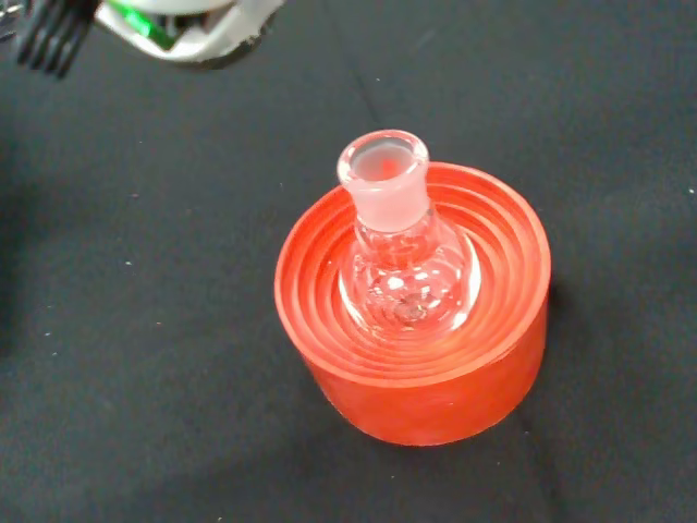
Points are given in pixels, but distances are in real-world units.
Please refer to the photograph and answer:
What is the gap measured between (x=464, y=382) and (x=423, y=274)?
0.126 feet

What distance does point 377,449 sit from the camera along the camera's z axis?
244mm

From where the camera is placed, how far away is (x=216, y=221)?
33.0 cm

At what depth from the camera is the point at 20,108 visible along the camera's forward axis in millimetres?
422

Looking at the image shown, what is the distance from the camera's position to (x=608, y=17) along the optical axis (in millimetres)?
362

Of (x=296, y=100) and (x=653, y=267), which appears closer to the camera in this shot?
(x=653, y=267)

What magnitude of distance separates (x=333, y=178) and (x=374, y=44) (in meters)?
0.105

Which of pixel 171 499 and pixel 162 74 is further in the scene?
pixel 162 74

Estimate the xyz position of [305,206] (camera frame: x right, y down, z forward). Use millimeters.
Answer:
(-23, -27, 324)

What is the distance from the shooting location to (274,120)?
0.367m

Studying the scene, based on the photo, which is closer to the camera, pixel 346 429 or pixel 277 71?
pixel 346 429

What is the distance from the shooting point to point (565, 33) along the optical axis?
0.362 meters

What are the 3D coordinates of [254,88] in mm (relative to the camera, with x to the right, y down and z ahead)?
(-56, -101, 387)

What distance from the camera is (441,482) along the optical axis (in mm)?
233

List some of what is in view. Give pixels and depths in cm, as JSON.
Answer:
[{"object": "stand", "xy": [436, 381], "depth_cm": 20.1}, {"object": "flask", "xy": [398, 256], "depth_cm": 21.7}]

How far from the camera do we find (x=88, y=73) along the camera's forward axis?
430mm

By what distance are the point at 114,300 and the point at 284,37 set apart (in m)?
0.197

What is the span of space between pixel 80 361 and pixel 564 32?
0.972ft
